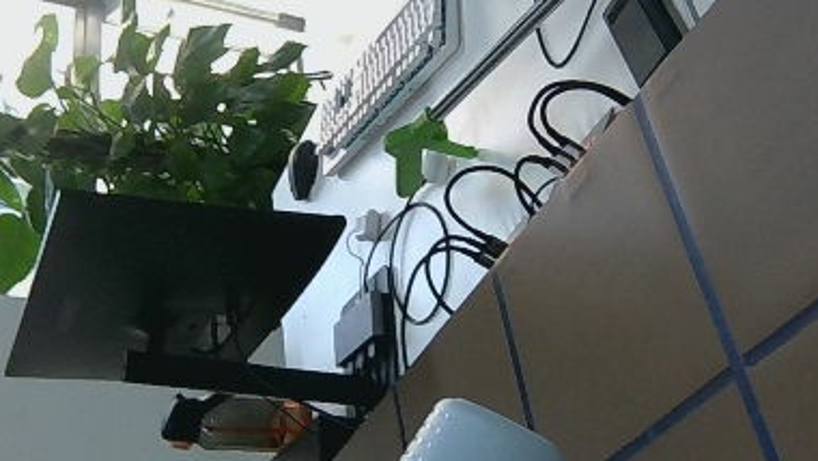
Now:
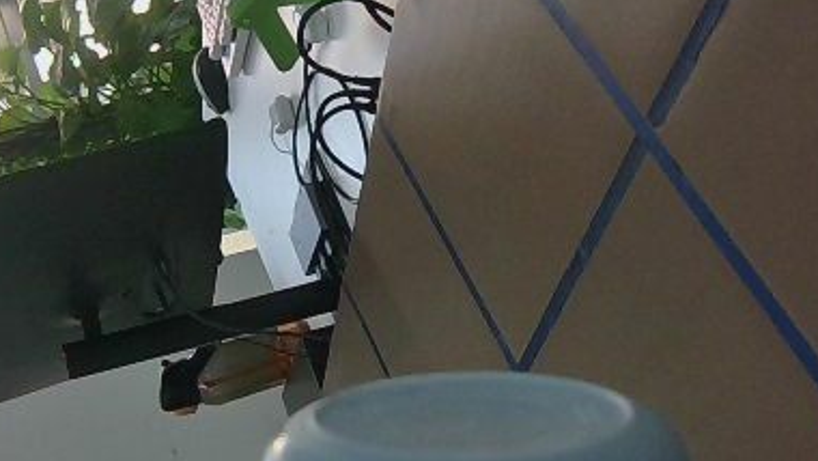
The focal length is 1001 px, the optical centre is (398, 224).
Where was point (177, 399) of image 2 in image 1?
[177, 432]
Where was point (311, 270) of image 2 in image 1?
[343, 363]
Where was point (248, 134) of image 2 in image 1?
hidden
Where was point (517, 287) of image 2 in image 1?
[576, 442]
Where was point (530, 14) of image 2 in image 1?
[671, 251]
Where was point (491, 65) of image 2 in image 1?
[621, 273]
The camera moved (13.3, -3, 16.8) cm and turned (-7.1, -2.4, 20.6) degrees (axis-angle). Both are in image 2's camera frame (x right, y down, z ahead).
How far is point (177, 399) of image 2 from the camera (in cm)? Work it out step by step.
Match in image 1: (177, 432)
Lens distortion: small
Corrected for the turn = (177, 432) rotated by (7.1, 2.4, -20.6) degrees = (287, 362)
Disparity in x = 287 - 177 = 110 px
Pixels from centre = 287 - 398 = -111 px
Depth = (focal length * move right - pixels from centre * move ahead) / disparity = (1001 * 13.3 - (-111) * 16.8) / 110 = (13313.3 - (-1864.8)) / 110 = 15178.1 / 110 = 138.0 cm
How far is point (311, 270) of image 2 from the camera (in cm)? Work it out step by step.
Match in image 1: (343, 363)
Lens distortion: small
Corrected for the turn = (343, 363) rotated by (7.1, 2.4, -20.6) degrees = (414, 244)
Disparity in x = 414 - 311 = 103 px
Pixels from centre = 414 - 398 = 16 px
Depth = (focal length * move right - pixels from centre * move ahead) / disparity = (1001 * 13.3 - 16 * 16.8) / 103 = (13313.3 - 268.8) / 103 = 13044.5 / 103 = 126.6 cm
